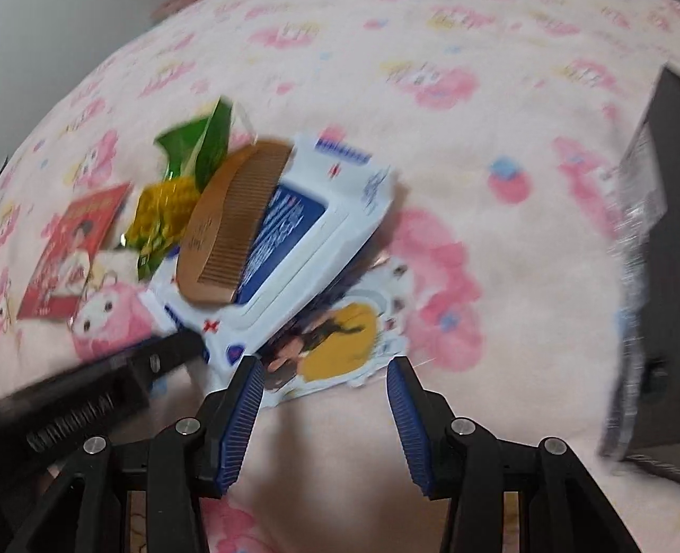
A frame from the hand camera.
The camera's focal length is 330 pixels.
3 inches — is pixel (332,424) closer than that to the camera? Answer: No
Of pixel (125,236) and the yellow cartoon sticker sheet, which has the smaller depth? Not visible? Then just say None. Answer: yellow cartoon sticker sheet
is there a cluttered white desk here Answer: No
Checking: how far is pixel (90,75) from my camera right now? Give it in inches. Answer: 19.7
